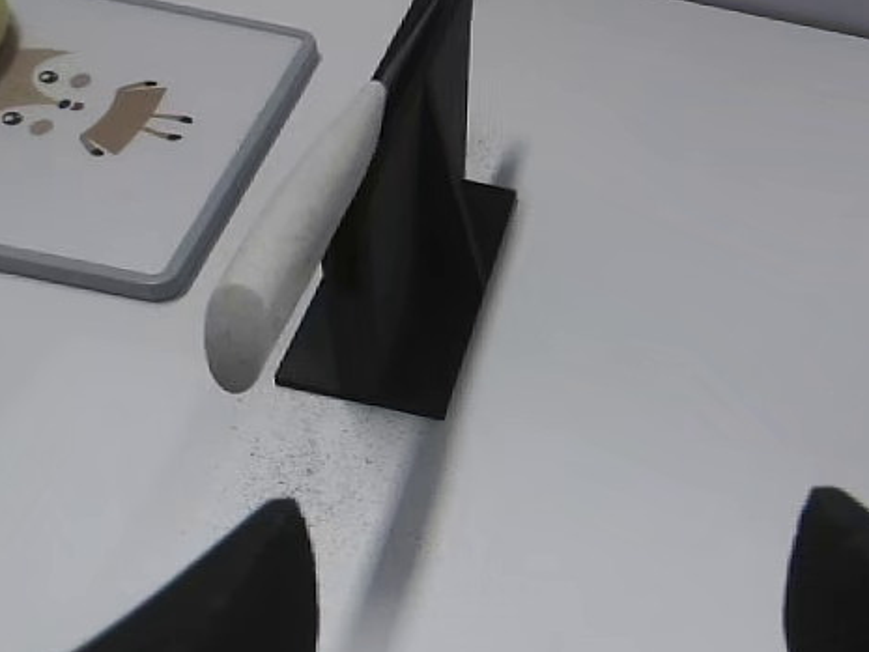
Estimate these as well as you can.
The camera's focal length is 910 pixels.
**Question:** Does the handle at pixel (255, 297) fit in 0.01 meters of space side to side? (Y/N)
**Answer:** N

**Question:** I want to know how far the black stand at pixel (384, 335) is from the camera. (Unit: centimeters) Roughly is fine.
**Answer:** 39 centimeters

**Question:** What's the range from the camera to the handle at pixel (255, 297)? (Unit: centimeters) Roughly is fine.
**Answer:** 26 centimeters

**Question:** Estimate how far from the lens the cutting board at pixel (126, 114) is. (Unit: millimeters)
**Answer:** 504 millimeters

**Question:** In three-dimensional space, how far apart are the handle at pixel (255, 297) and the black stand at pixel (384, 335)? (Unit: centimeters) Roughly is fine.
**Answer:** 13 centimeters

